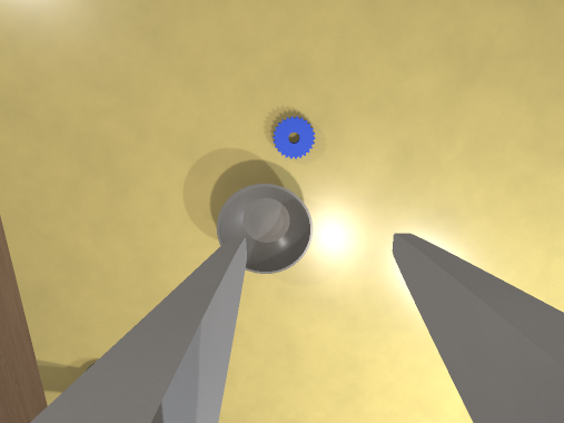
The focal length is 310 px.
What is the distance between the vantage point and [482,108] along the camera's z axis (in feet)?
1.234

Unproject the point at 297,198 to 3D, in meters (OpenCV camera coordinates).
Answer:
(0.018, -0.016, 0.373)

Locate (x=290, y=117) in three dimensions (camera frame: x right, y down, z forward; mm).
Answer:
(11, -116, 378)

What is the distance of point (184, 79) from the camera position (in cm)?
36.7

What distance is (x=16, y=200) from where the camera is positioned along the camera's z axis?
416mm

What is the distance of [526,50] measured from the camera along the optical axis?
355 mm

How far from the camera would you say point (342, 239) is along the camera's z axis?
43.1 cm

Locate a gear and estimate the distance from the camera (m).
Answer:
[290,146], 0.380 m

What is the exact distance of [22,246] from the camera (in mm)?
437

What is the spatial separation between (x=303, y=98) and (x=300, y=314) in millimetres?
302

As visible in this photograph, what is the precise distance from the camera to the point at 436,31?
0.349m

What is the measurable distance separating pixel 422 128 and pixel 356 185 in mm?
106

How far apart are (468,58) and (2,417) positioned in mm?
2526

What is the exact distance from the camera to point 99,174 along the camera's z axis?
40.4 cm

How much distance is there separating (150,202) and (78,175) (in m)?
0.097

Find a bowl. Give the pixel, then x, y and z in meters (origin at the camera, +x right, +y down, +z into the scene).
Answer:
[267,226], at (-0.019, 0.019, 0.421)
